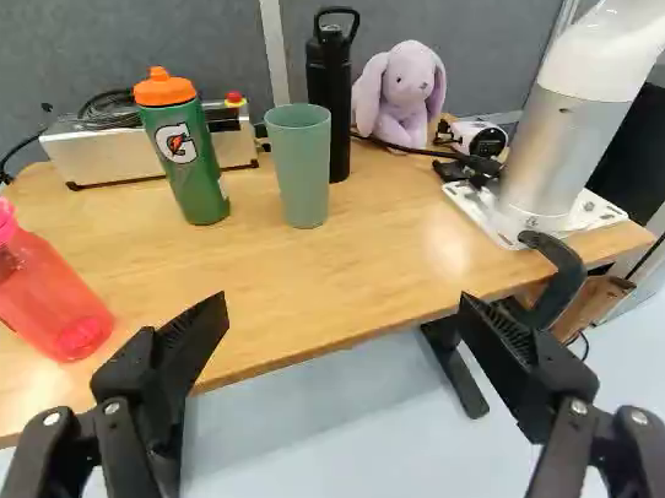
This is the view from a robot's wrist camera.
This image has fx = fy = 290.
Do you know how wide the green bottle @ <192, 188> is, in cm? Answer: Approx. 7.0 cm
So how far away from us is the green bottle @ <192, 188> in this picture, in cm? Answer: Approx. 42.2 cm
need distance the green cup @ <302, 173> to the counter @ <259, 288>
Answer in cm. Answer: Approx. 16.1 cm
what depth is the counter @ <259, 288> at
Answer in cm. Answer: Approx. 37.5 cm
